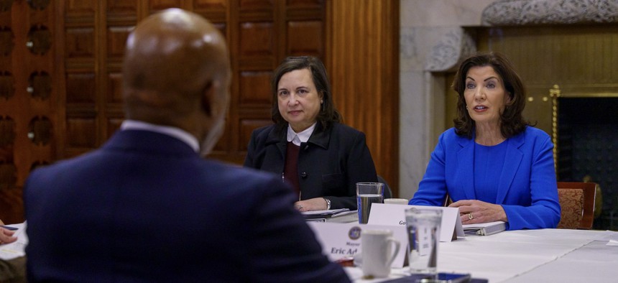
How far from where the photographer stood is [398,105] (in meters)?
6.38

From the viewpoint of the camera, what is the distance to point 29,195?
1378mm

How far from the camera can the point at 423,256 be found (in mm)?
1848

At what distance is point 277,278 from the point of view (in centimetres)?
122

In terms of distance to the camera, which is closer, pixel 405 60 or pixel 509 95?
pixel 509 95

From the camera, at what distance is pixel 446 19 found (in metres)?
6.17

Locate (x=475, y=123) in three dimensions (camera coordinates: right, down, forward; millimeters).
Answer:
(719, -79, 3557)

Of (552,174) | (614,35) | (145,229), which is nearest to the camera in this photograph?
(145,229)

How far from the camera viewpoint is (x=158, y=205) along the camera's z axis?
121 centimetres

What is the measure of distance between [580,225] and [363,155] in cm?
100

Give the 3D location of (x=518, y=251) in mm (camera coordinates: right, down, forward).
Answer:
(617, 325, 2422)

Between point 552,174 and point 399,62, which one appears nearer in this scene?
point 552,174

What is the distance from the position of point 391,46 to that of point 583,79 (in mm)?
1423

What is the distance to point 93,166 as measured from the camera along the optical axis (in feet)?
4.22

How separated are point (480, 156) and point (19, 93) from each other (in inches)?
197

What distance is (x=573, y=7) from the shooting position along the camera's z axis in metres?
5.79

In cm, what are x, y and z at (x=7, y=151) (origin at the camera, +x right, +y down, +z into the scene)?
(-265, 9, 723)

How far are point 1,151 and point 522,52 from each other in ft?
14.7

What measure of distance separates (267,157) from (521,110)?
1.16 m

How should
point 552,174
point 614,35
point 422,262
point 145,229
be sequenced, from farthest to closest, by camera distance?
point 614,35 → point 552,174 → point 422,262 → point 145,229

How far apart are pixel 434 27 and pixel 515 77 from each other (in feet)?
9.19

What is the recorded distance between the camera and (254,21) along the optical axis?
21.8ft

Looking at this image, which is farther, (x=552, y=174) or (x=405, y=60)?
(x=405, y=60)
